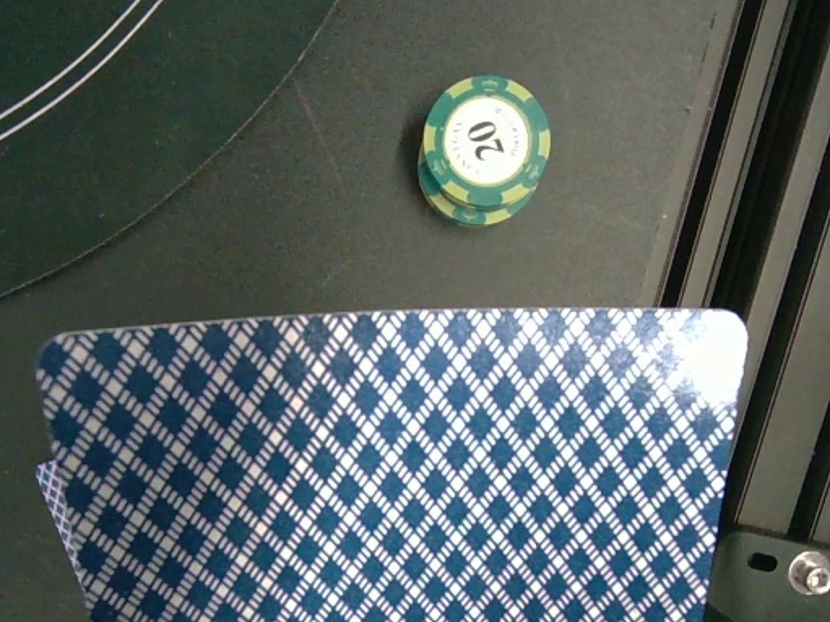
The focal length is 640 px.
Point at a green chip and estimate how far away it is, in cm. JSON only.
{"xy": [486, 132], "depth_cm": 19.8}
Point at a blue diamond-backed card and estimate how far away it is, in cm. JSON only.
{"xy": [371, 538], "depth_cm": 6.4}
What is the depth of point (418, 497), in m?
0.064
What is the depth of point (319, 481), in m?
0.062
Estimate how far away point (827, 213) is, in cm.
22.0
